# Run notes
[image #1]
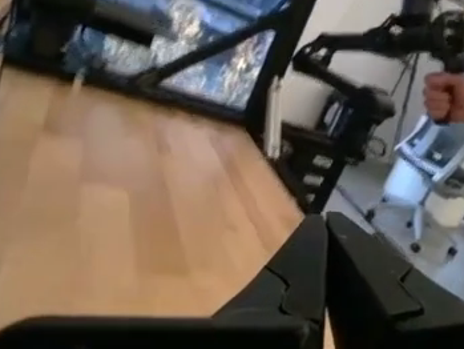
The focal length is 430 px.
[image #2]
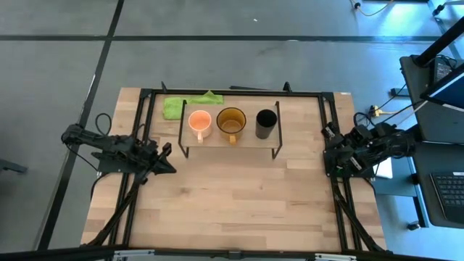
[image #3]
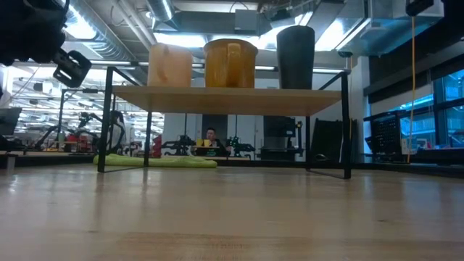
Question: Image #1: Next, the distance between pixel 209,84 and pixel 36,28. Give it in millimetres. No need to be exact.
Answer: 293

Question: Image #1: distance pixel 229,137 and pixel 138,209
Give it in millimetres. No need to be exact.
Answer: 341

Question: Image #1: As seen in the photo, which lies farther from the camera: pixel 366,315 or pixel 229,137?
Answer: pixel 229,137

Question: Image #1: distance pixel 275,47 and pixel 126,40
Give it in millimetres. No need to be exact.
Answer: 249

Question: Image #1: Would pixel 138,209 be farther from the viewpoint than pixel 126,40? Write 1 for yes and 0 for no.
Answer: 0

